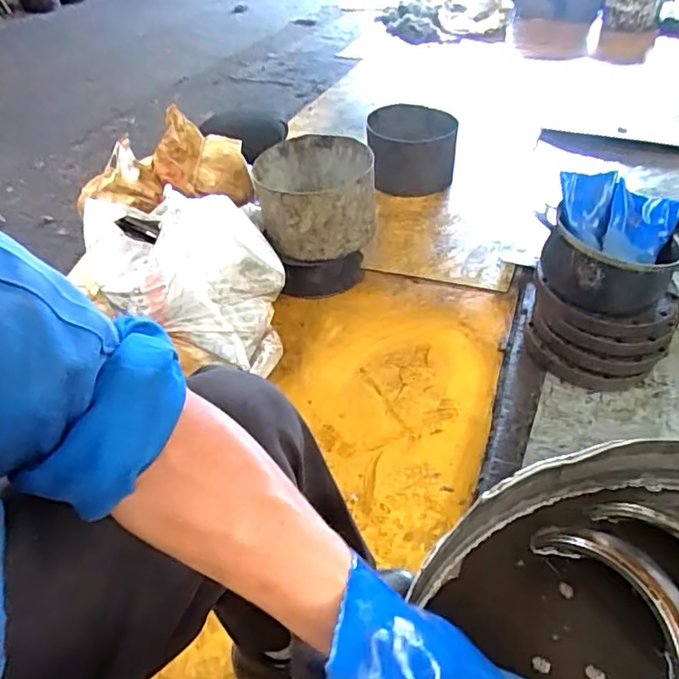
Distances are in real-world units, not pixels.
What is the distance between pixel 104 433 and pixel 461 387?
0.923m

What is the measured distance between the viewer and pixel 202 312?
3.789ft

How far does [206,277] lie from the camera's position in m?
1.151

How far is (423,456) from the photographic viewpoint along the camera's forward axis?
3.394 ft

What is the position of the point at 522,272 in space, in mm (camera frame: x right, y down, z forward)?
(450, -164, 1378)

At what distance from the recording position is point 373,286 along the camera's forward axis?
4.598 feet

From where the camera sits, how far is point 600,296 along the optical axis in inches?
38.29

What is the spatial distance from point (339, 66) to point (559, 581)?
2.609 m

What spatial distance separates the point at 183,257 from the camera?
3.716ft

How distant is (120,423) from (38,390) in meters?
0.046

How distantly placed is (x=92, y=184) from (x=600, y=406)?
1118mm

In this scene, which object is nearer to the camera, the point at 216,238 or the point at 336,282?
the point at 216,238

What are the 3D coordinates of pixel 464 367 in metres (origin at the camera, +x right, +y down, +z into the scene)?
(0.265, 0.060, 1.186)

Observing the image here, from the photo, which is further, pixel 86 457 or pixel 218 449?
pixel 218 449

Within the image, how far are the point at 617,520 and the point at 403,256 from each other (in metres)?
1.078

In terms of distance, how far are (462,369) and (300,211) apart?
1.603ft

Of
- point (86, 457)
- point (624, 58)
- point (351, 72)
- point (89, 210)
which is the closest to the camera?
point (86, 457)

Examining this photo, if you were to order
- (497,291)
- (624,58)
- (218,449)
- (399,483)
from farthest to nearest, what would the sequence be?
(624,58)
(497,291)
(399,483)
(218,449)

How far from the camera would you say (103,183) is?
119.4 centimetres

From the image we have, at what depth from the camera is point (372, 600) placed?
1.081 ft

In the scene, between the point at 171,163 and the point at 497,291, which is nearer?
the point at 171,163

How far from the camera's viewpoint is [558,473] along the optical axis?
0.519 meters

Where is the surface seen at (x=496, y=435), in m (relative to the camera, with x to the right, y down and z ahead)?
(0.287, 0.177, 1.026)
